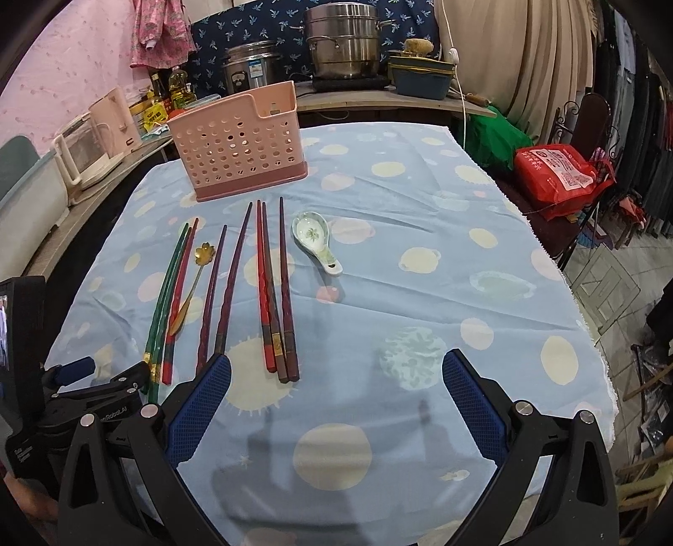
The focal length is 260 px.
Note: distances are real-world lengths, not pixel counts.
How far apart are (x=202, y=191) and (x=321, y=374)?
0.341 meters

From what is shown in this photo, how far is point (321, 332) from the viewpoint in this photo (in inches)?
8.00

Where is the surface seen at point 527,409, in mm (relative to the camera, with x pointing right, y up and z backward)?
(62, -42, -62)

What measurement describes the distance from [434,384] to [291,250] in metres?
0.187

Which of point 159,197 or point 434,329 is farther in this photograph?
point 159,197

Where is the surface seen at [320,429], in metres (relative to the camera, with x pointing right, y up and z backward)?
(-0.012, -0.099, -0.155)

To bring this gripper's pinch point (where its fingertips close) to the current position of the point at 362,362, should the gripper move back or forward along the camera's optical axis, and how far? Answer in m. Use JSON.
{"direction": "forward", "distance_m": 0.055}

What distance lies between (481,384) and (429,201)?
0.883ft

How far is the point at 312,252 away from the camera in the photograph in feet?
0.816

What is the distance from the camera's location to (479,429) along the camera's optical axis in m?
0.072

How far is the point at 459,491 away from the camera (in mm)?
115

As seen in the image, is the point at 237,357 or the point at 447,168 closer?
the point at 237,357

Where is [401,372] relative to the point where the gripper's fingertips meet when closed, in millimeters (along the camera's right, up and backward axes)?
(44, -28, -47)

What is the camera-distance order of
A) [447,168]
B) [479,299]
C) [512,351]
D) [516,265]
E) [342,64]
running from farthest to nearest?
[342,64] → [447,168] → [516,265] → [479,299] → [512,351]

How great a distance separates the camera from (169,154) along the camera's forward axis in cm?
70.2

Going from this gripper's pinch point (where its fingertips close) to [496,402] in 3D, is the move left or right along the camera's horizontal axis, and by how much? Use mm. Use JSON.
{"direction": "right", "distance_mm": 53}

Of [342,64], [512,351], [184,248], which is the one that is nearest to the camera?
[512,351]

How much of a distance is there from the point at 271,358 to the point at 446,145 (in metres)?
0.490

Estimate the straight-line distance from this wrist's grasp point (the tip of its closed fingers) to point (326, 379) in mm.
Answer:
60

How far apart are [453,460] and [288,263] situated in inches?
8.79

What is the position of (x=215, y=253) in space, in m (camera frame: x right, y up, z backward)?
(-0.143, 0.034, -0.278)

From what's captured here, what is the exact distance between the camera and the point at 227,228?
1.001ft

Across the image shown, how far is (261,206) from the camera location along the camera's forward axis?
326 millimetres

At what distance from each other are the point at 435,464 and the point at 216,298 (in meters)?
0.233

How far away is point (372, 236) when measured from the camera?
26.8cm

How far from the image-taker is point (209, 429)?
155 mm

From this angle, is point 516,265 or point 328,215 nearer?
point 516,265
